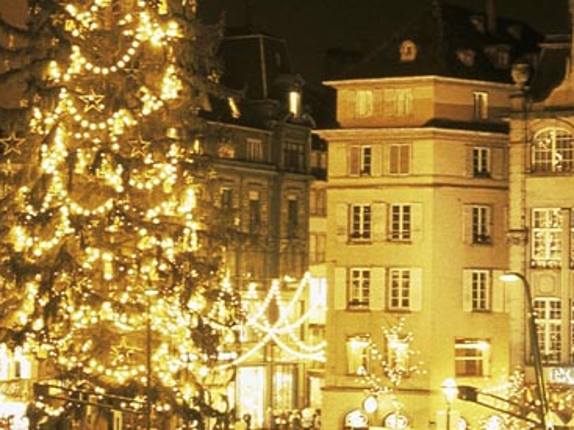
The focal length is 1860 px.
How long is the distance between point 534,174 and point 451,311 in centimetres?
709

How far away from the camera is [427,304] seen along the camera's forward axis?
255 ft

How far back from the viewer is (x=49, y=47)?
2405 inches

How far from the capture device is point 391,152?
260 feet

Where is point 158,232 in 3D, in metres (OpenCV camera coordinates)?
(-4.11, 0.55, 59.51)

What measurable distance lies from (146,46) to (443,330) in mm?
22970

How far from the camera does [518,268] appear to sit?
248 feet

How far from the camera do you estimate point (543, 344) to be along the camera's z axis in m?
74.2

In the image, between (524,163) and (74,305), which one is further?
(524,163)

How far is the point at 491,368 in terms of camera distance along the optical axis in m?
78.5

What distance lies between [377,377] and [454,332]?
376cm

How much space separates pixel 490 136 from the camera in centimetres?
7967

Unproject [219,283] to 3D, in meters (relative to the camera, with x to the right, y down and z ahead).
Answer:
(-2.22, 2.28, 61.37)

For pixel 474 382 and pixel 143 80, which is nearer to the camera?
pixel 143 80

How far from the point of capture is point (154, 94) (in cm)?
6068

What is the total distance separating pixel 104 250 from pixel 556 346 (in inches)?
886

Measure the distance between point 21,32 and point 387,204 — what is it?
22.3m

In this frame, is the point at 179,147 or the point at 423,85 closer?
the point at 179,147

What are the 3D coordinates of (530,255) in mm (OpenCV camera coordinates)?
(9907, 1652, 75409)

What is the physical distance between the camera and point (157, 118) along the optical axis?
60.7 metres

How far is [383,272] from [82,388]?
23493mm
